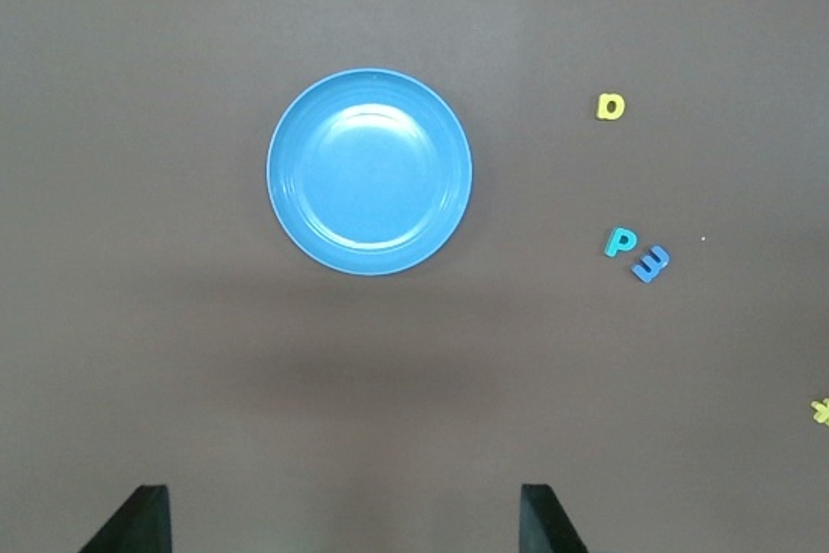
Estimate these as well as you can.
Operator: In the real world, how wide is the blue plate in centimeters? Tell me briefly.
Robot: Roughly 19.6 cm.
Operator: I want to know how far the blue plate is from the camera. Use centimeters. Tell me briefly.
Robot: 58.3 cm.
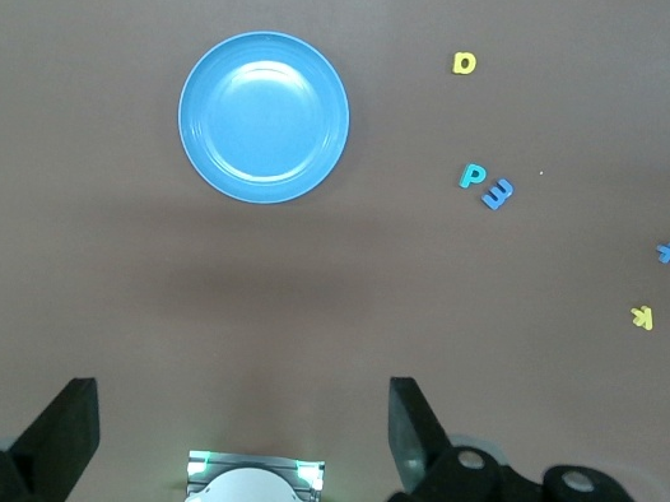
Operator: I want to know how far the blue plate is from the camera. Use centimeters. Tell me briefly.
Robot: 58.3 cm.
